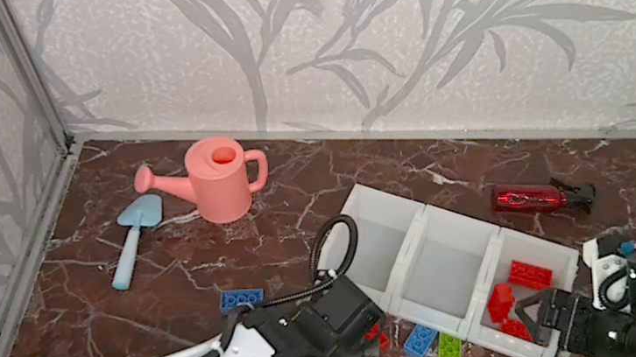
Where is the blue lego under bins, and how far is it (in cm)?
(418, 342), 94.2 cm
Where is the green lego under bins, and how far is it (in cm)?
(449, 345), 93.9 cm
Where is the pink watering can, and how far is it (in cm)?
(222, 178), 102.6 cm
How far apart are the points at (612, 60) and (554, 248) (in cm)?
39.7
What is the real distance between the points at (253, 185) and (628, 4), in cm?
69.7
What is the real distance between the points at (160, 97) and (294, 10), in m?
0.320
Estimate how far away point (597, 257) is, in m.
0.764
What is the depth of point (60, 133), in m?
1.234
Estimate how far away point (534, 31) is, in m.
1.103
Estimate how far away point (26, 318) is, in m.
0.989
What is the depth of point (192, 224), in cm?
110.6
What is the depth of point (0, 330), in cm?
102.4
